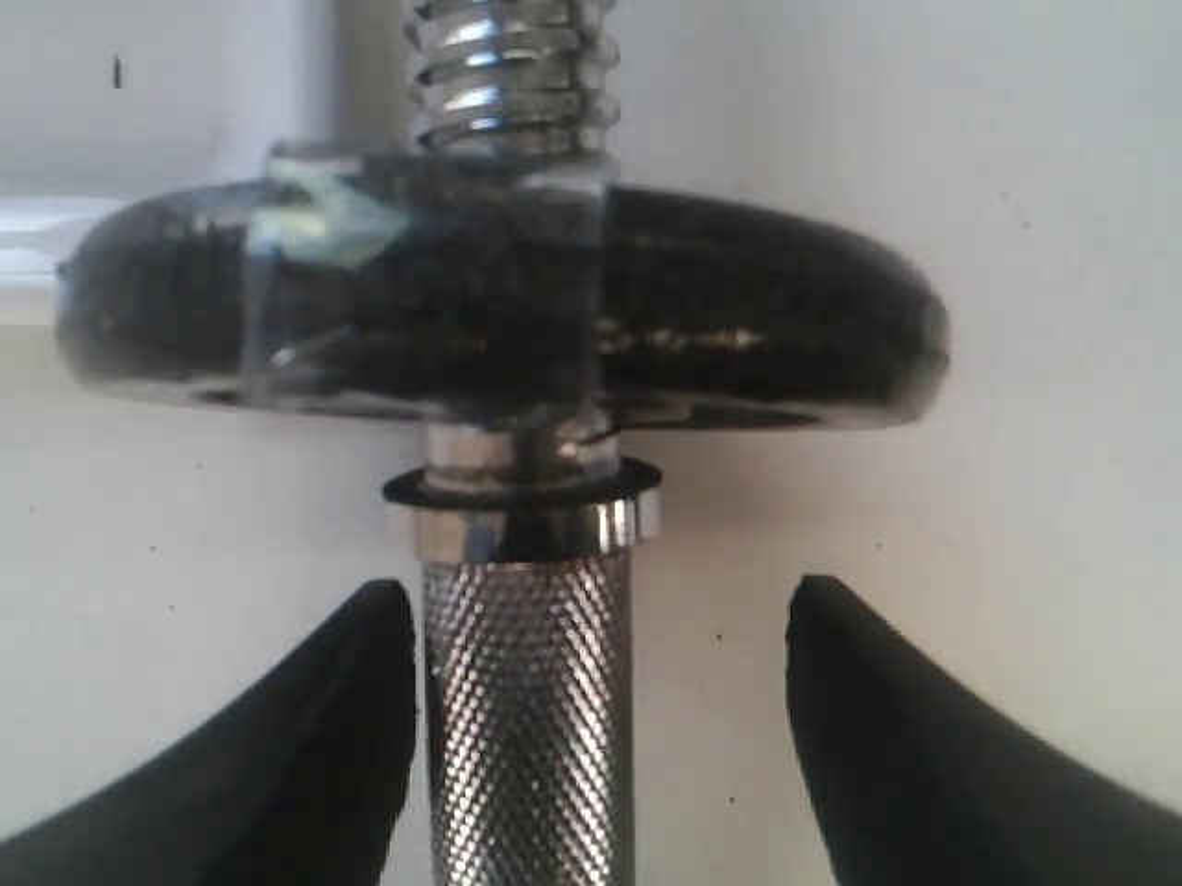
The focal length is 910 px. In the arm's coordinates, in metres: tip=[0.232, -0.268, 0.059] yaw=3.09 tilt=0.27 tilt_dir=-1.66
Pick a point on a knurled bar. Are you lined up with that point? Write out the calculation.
Knurled bar: pixel (527, 720)
Going straight down, the gripper lands at: (600, 644)
Gap right in the image ≈ -0.008 m
Gap up in the image ≈ 0.000 m
Image right, in the arm's axes = (cos(yaw), sin(yaw)) = (cos(3.09), sin(3.09)) = (-0.999, 0.052)
Image up, in the arm's axes = (-sin(yaw), cos(yaw)) = (-0.052, -0.999)
Move = gap right * image right + gap up * image up = -0.008 * (-0.999, 0.052) + 0.000 * (-0.052, -0.999) = (0.008, 0.000) m
New position = tip + move = (0.232, -0.268) + (0.008, 0.000) = (0.240, -0.268) m
Distance to move = sqrt(0.008^2 + 0.000^2) = 0.008 m
Lined up (within 0.02 m)? 0.008 < 0.02, so yes
